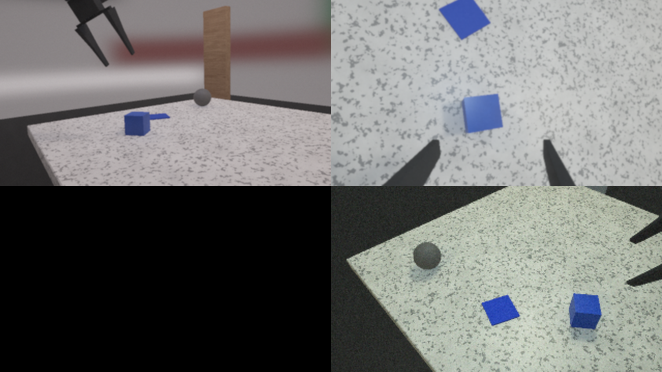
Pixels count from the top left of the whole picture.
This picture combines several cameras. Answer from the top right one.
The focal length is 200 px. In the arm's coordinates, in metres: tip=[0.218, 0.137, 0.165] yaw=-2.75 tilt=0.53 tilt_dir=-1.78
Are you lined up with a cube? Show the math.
Cube: pixel (482, 113)
Spot straight below the gripper: (467, 136)
Offset right in the image ~ 0.015 m
Offset up in the image ~ 0.035 m
Image right, in the arm's axes = (cos(yaw), sin(yaw)) = (cos(-2.75), sin(-2.75)) = (-0.924, -0.382)
Image up, in the arm's axes = (-sin(yaw), cos(yaw)) = (0.382, -0.924)
Move = offset right * image right + offset up * image up = 0.015 * (-0.924, -0.382) + 0.035 * (0.382, -0.924) = (0.000, -0.038) m
Goal = tip + move = (0.218, 0.137) + (0.000, -0.038) = (0.218, 0.099) m
Length of the move = sqrt(0.000**2 + (-0.038)**2) = 0.038 m
Lined up (within 0.02 m)? 0.038 >= 0.02, so no
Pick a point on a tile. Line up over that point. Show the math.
Tile: pixel (464, 16)
Spot straight below the gripper: (467, 136)
Offset right in the image ~ -0.013 m
Offset up in the image ~ 0.207 m
Image right, in the arm's axes = (cos(yaw), sin(yaw)) = (cos(-2.75), sin(-2.75)) = (-0.924, -0.382)
Image up, in the arm's axes = (-sin(yaw), cos(yaw)) = (0.382, -0.924)
Move = offset right * image right + offset up * image up = -0.013 * (-0.924, -0.382) + 0.207 * (0.382, -0.924) = (0.091, -0.186) m
Goal = tip + move = (0.218, 0.137) + (0.091, -0.186) = (0.309, -0.049) m
Length of the move = sqrt(0.091**2 + (-0.186)**2) = 0.207 m
Already lined up (within 0.02 m)? 0.207 >= 0.02, so no
